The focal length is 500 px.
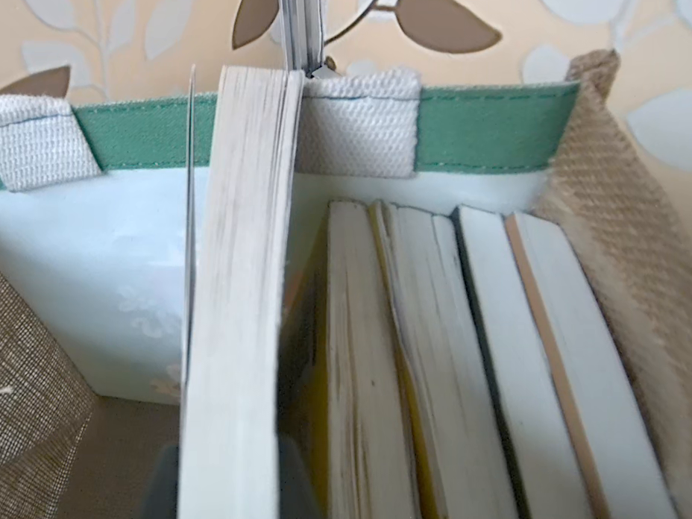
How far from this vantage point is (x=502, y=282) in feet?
0.535

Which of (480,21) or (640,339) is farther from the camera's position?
(480,21)

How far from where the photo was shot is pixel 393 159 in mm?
167

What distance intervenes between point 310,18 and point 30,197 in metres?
0.459

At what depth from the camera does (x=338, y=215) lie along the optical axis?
0.580ft

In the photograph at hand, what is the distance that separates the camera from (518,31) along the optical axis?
1.334ft

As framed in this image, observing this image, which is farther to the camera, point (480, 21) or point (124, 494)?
point (480, 21)

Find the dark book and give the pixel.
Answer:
[236, 294]

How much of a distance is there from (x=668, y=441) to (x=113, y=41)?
0.486m

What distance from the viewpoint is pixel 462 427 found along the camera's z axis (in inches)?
5.73

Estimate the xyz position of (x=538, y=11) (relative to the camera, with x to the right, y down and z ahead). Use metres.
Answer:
(0.131, -0.167, 0.387)

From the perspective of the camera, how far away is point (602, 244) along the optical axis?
158 millimetres

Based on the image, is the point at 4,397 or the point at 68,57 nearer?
the point at 4,397

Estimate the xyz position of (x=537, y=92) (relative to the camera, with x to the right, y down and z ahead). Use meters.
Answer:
(0.050, -0.044, 0.152)

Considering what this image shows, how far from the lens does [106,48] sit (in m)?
0.442

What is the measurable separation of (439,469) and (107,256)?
0.522 ft

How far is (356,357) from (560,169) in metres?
0.080

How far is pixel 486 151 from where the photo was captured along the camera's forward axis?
165 millimetres
